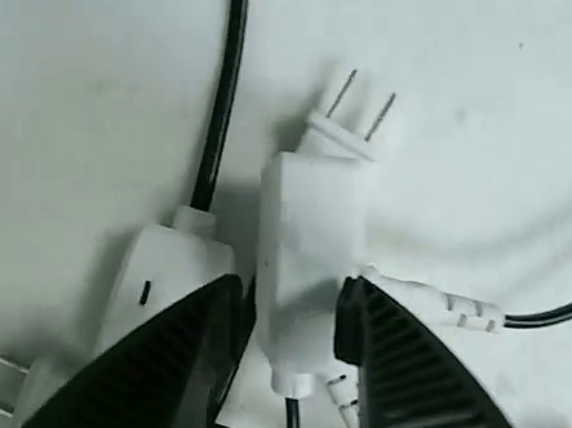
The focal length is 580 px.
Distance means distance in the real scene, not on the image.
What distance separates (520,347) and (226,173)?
10.2cm

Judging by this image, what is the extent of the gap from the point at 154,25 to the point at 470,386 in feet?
0.46

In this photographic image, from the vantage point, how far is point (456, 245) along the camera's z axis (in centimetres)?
17.8

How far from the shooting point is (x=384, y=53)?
181 mm

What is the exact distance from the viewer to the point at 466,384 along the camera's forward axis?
0.322 ft

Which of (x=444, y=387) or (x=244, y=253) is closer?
(x=444, y=387)

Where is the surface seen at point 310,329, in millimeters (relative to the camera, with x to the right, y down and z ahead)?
(6, 31, 156)

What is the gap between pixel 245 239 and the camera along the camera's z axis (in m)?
0.18

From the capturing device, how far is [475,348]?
0.581 feet

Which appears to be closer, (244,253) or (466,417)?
(466,417)

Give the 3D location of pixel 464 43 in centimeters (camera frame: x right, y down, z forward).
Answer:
(5.4, -5.2, 18.1)

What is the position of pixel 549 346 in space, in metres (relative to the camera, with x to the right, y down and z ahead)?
(0.078, 0.039, 0.177)

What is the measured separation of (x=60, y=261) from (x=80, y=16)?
0.08 metres

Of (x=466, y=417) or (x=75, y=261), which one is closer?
(x=466, y=417)

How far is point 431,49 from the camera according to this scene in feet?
0.59

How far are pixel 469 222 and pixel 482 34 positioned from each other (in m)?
0.06

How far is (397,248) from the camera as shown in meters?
0.18

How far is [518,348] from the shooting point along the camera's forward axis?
17.7 cm

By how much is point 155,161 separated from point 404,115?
0.08m

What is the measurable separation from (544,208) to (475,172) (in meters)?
0.02

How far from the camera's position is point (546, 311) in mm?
178
